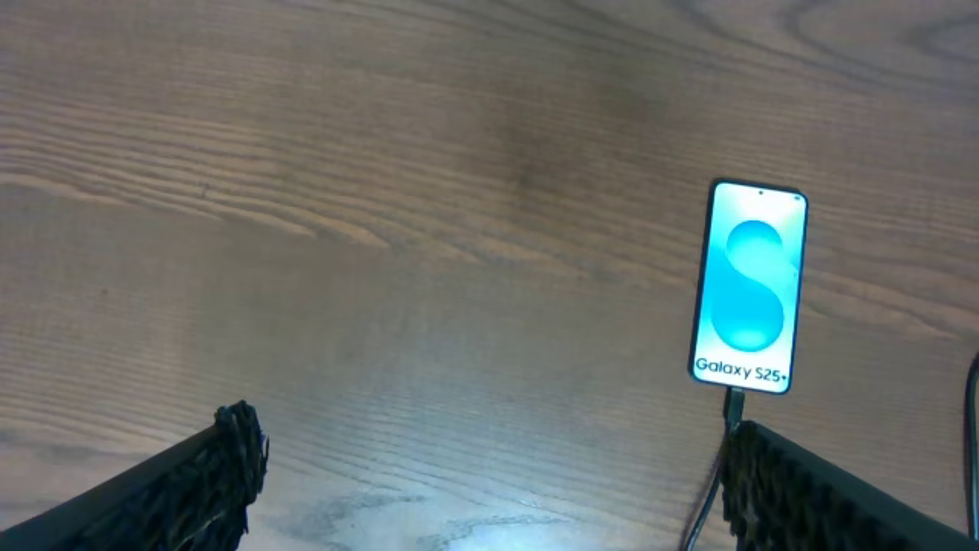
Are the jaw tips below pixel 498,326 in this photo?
Yes.
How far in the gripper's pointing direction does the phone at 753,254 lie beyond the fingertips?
Only counting the approach direction, the phone at 753,254 is forward of the fingertip plane by 0.278 m.
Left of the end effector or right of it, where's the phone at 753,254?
Horizontally, the phone at 753,254 is offset from the gripper to the right.
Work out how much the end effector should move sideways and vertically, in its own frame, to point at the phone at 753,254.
In the gripper's own frame, pointing the fingers straight at the phone at 753,254 calls for a shift of 0.200 m to the right and 0.081 m down.
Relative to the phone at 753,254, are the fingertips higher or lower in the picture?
In the picture, the fingertips appear lower than the phone at 753,254.
